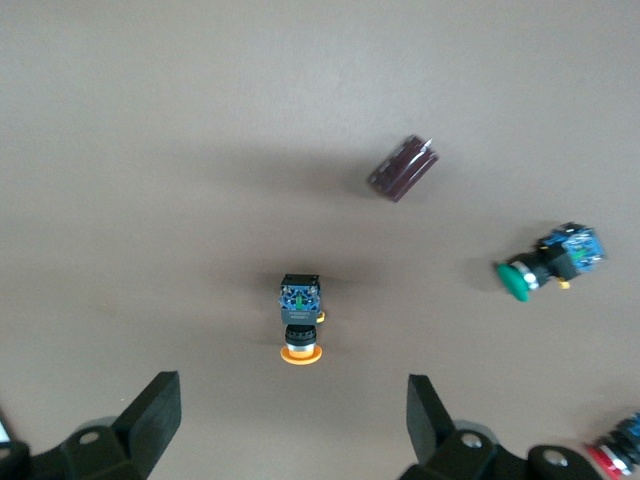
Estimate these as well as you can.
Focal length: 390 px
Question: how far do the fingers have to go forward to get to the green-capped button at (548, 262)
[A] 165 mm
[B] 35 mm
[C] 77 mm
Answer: A

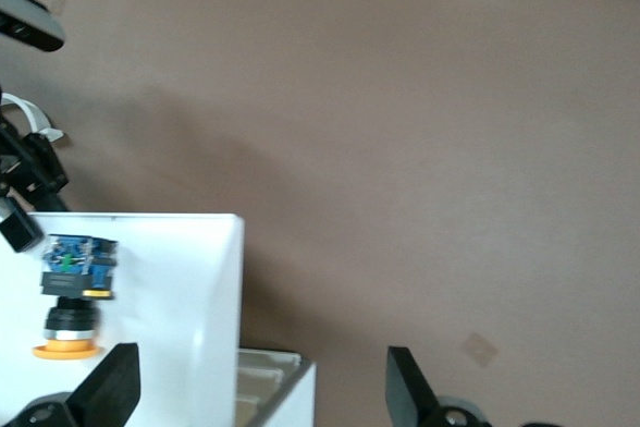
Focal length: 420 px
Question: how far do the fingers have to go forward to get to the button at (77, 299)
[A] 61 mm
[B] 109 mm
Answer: B

